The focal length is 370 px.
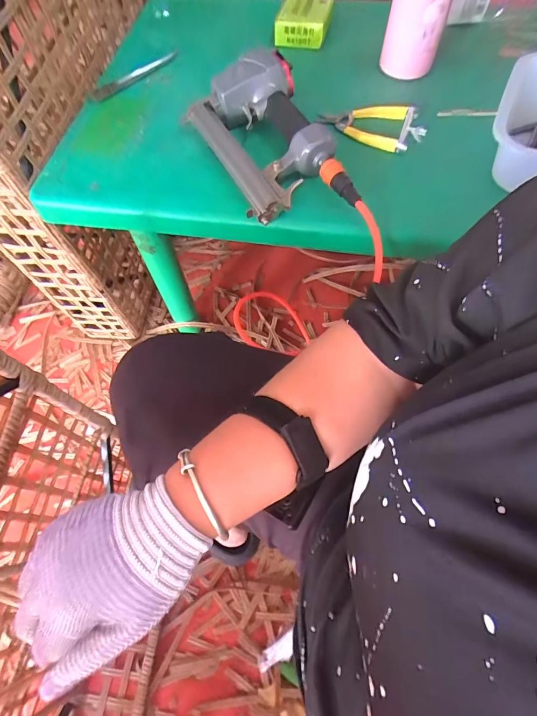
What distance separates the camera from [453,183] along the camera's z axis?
1.593ft

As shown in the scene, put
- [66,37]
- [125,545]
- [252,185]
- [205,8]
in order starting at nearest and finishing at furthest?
[125,545]
[252,185]
[66,37]
[205,8]

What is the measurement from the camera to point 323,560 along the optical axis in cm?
29.3

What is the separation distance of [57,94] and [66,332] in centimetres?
52.9

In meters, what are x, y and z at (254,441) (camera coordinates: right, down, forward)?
(-0.010, 0.056, 0.249)

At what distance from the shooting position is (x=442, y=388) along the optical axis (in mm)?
203

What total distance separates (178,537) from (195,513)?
1.6 centimetres

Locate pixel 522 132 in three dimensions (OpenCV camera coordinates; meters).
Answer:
(0.332, -0.294, 0.481)

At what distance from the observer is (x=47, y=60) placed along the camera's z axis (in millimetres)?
549

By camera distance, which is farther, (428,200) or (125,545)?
(428,200)

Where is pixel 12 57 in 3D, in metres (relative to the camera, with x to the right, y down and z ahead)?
(-0.336, -0.394, 0.484)

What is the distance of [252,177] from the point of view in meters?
0.44

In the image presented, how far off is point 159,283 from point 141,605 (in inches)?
23.54

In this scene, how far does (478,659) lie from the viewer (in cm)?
12.9

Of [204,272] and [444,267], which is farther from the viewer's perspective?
[204,272]

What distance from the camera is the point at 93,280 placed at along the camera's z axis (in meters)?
0.71

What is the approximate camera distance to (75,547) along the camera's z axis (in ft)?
0.72

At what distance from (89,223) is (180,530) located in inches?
17.39

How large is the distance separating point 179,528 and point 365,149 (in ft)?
1.62

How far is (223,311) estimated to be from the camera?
37.70 inches

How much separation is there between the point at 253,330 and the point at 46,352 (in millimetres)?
523

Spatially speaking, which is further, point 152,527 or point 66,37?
point 66,37

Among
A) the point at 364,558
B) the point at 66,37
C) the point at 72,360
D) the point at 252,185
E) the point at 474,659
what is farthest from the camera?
the point at 72,360
